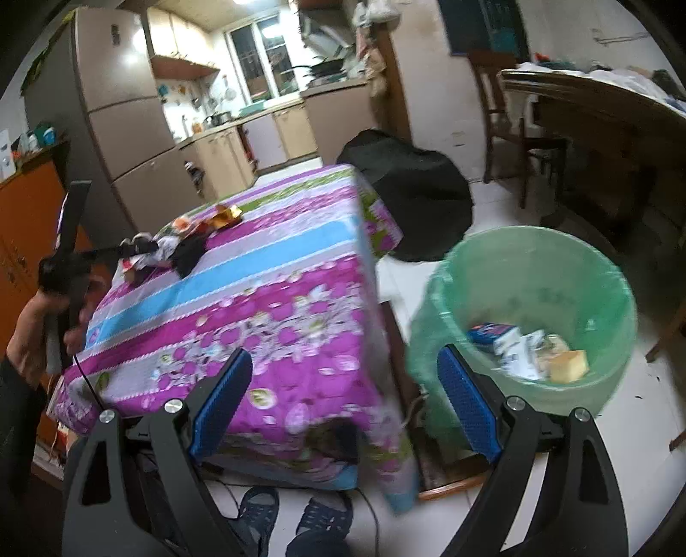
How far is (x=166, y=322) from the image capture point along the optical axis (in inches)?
10.73

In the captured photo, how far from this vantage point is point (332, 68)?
5.508ft

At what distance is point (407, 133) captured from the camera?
4.435ft

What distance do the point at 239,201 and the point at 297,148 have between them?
2.747m

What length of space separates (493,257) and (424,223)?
0.841 metres

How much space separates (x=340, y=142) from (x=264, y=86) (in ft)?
7.609

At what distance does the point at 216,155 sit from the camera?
179.4 centimetres

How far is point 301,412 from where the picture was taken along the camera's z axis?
0.163 meters

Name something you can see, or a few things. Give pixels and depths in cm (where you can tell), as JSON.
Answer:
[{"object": "yellow chunk", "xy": [568, 363]}, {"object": "fridge", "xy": [115, 107]}, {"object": "wooden table", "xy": [601, 120]}, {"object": "green bin", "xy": [535, 265], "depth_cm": 29.3}]

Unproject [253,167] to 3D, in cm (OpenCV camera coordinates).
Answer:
(-115.6, -143.5, 290.9)

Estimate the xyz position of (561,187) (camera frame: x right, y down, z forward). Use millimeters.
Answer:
(1318, -589, 1136)

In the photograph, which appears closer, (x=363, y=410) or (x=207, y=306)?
(x=363, y=410)

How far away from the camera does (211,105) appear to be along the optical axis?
101.96 inches

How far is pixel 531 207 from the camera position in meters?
1.170

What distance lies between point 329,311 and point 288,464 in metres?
0.136

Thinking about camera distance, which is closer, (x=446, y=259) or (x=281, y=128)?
(x=446, y=259)

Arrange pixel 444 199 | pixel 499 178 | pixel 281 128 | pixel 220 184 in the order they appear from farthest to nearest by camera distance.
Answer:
pixel 281 128, pixel 220 184, pixel 499 178, pixel 444 199

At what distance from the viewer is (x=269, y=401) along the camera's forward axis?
0.173 m
